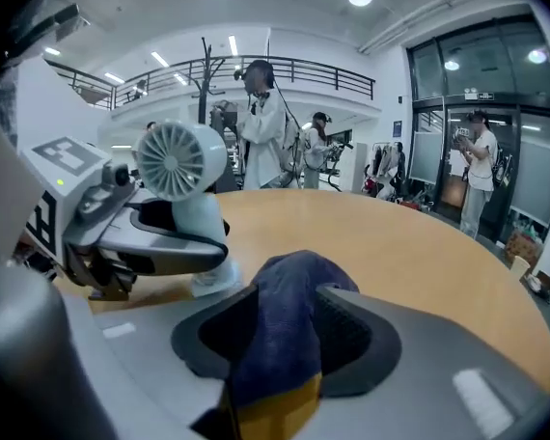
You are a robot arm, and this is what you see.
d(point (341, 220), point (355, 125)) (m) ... 5.2
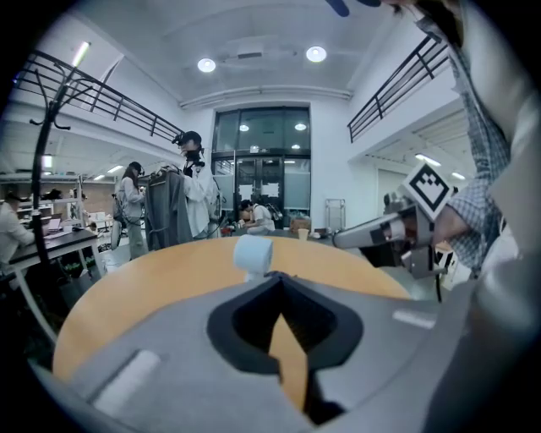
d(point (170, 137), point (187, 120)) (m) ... 1.0
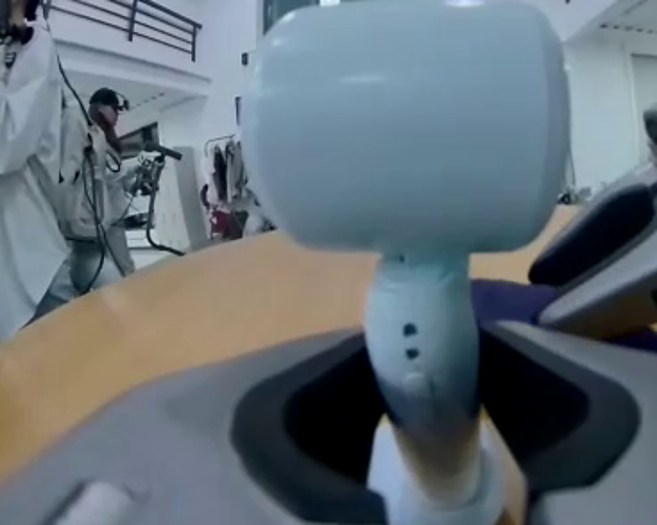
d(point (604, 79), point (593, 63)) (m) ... 0.3
